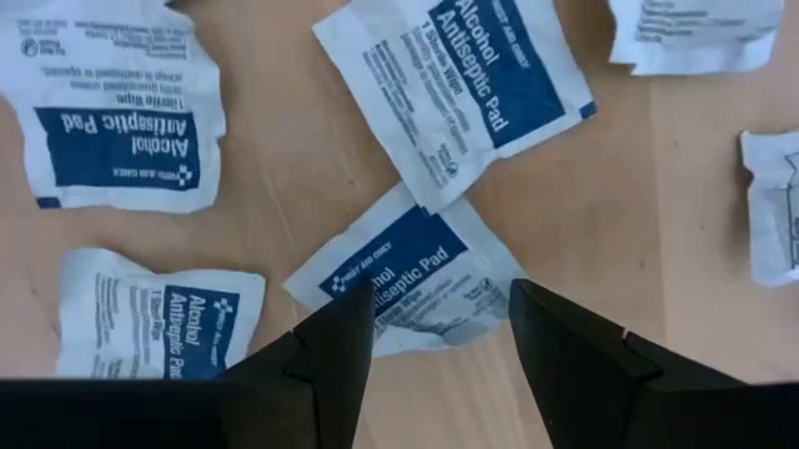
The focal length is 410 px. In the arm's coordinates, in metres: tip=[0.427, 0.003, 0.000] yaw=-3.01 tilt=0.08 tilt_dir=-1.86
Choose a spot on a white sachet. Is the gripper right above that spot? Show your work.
White sachet: at (440, 267)
Spot straight below the gripper: (439, 293)
Offset right in the picture ~ 0.000 m
Offset up in the picture ~ 0.008 m
Picture right, in the arm's axes = (cos(yaw), sin(yaw)) = (cos(-3.01), sin(-3.01)) = (-0.991, -0.131)
Picture up, in the arm's axes = (-sin(yaw), cos(yaw)) = (0.131, -0.991)
Move = offset right * picture right + offset up * picture up = 0.000 * (-0.991, -0.131) + 0.008 * (0.131, -0.991) = (0.001, -0.008) m
Goal = tip + move = (0.427, 0.003) + (0.001, -0.008) = (0.428, -0.005) m
Length of the move = sqrt(0.001**2 + (-0.008)**2) = 0.008 m
Lined up (within 0.02 m)? 0.008 < 0.02, so yes
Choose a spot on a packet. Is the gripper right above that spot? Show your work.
Packet: at (154, 326)
Spot straight below the gripper: (439, 293)
Offset right in the picture ~ -0.077 m
Offset up in the picture ~ -0.008 m
Picture right, in the arm's axes = (cos(yaw), sin(yaw)) = (cos(-3.01), sin(-3.01)) = (-0.991, -0.131)
Picture up, in the arm's axes = (-sin(yaw), cos(yaw)) = (0.131, -0.991)
Move = offset right * picture right + offset up * picture up = -0.077 * (-0.991, -0.131) + (-0.008) * (0.131, -0.991) = (0.075, 0.018) m
Goal = tip + move = (0.427, 0.003) + (0.075, 0.018) = (0.502, 0.021) m
Length of the move = sqrt(0.075**2 + 0.018**2) = 0.077 m
Lined up (within 0.02 m)? 0.077 >= 0.02, so no
